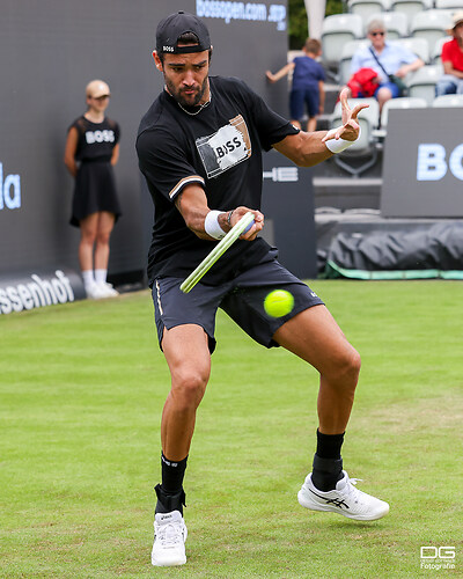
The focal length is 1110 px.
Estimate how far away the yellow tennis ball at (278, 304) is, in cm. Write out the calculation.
Endpoints: (263, 303), (294, 303)
True span ≈ 13.0 cm
Apparent span = 294 - 263 = 31 px
Distance = focal length · true span / apparent span = 1110 · 13.0 / 31 = 465.5 cm
